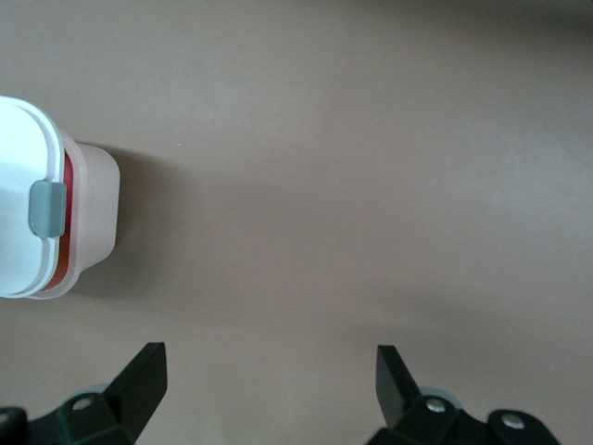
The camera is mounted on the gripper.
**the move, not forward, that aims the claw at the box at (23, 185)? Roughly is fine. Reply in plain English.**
Slide 32 cm left and 7 cm up.

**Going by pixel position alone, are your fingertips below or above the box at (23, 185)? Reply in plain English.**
The fingertips appear below the box at (23, 185) in the picture.

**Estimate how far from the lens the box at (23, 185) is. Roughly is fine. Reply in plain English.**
About 43 cm.

